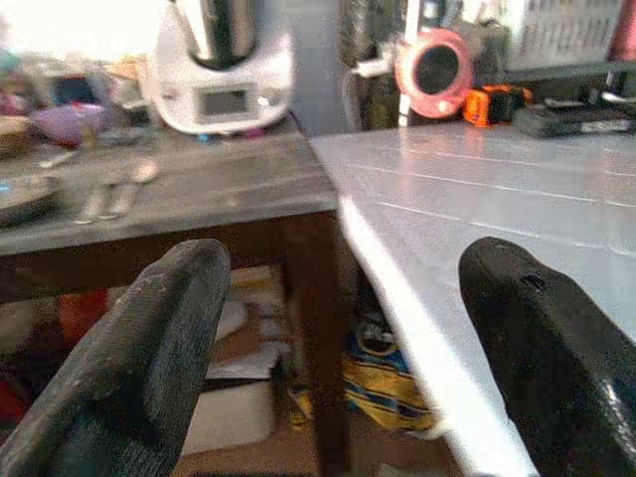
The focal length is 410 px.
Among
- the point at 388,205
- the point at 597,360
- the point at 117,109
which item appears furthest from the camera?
the point at 117,109

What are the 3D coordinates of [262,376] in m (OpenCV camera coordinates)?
(-0.129, 0.308, 0.890)

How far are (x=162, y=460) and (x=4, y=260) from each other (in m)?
0.51

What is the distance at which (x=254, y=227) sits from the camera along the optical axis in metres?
0.47

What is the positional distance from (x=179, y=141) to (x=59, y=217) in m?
0.36

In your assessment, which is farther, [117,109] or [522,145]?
[117,109]

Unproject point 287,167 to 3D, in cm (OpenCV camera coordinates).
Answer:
(-4.9, -10.1, 58.7)

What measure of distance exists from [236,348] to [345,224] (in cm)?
58.4

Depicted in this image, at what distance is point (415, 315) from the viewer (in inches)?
10.12

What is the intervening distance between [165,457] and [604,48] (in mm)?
998

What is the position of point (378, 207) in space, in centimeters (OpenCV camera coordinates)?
(6.0, -3.2, 42.7)

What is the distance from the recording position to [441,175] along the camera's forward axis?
50.5cm

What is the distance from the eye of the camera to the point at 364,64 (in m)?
0.84

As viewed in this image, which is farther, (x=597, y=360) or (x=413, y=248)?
(x=413, y=248)

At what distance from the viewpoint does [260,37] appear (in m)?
0.84

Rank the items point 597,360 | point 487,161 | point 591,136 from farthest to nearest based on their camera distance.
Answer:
point 591,136, point 487,161, point 597,360

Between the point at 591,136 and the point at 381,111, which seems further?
the point at 381,111

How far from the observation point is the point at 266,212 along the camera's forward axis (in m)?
0.47

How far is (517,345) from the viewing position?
76 mm

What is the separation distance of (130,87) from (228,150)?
1.409 feet

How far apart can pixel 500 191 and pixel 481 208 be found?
5.3 cm

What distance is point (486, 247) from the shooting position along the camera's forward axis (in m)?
0.10

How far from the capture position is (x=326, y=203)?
1.545 feet
